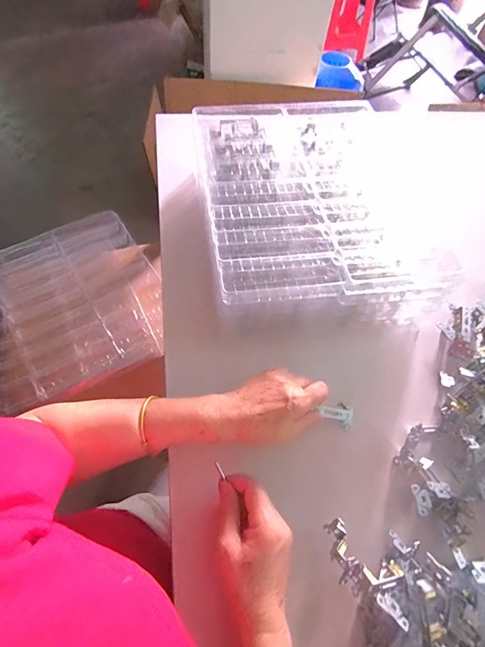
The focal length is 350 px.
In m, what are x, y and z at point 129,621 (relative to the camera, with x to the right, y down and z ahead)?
(-0.078, 0.204, 0.240)

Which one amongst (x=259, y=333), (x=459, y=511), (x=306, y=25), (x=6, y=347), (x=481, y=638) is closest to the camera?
(x=481, y=638)

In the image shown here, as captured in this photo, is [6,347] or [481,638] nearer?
[481,638]

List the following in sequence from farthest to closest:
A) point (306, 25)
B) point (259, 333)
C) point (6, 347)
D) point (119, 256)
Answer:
point (306, 25) > point (119, 256) > point (6, 347) > point (259, 333)

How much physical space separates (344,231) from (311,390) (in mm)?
256

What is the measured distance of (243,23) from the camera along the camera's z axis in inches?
63.74

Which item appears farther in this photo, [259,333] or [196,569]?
[259,333]

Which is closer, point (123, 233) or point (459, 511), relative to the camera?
point (459, 511)

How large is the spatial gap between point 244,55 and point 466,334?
1786 mm

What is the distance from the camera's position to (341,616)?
0.369m

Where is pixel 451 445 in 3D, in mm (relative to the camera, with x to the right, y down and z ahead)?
(279, 163, 469)

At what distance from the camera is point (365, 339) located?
1.802 ft

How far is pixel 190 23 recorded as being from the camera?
208.2 centimetres

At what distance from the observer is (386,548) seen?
1.340 ft

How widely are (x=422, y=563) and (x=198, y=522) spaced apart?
0.825 ft

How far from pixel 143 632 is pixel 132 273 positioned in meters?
0.778

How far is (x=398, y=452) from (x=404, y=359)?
144mm

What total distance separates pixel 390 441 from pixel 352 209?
35.7 centimetres

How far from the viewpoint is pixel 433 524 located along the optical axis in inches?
16.47

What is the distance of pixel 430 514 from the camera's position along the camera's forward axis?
0.428 m

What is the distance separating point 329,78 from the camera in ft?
7.293

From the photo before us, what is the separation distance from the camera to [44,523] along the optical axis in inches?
10.25

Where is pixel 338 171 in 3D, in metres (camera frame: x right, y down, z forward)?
(0.172, -0.272, 0.630)
